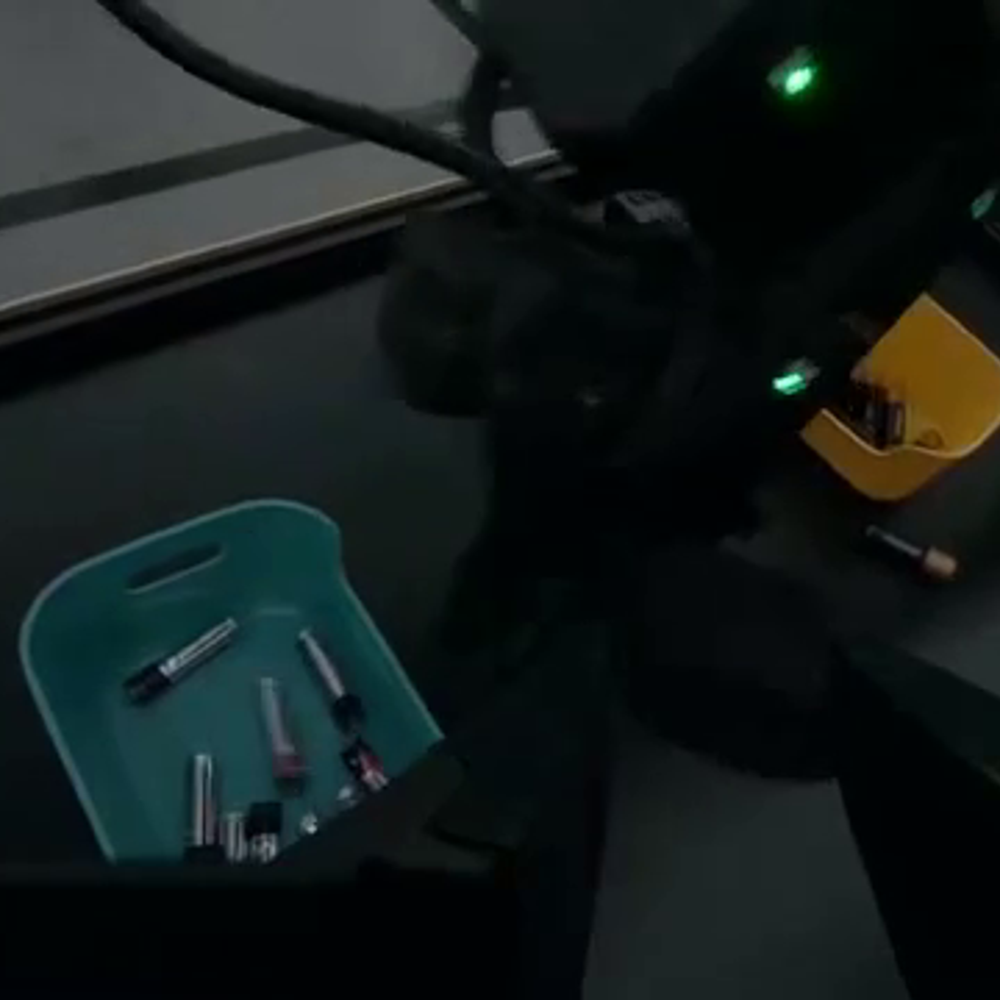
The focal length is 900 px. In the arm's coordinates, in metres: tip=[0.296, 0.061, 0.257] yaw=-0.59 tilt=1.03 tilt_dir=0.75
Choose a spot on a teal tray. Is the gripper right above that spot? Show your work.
Teal tray: at (248, 565)
Where the gripper would land: (395, 989)
Offset right in the image ≈ -0.080 m
Offset up in the image ≈ 0.133 m
Image right, in the arm's axes = (cos(yaw), sin(yaw)) = (cos(-0.59), sin(-0.59)) = (0.831, -0.556)
Image up, in the arm's axes = (-sin(yaw), cos(yaw)) = (0.556, 0.831)
Move = offset right * image right + offset up * image up = -0.080 * (0.831, -0.556) + 0.133 * (0.556, 0.831) = (0.007, 0.155) m
Goal = tip + move = (0.296, 0.061) + (0.007, 0.155) = (0.303, 0.216) m
Distance to move = sqrt(0.007^2 + 0.155^2) = 0.155 m
Lined up (within 0.02 m)? 0.155 >= 0.02, so no
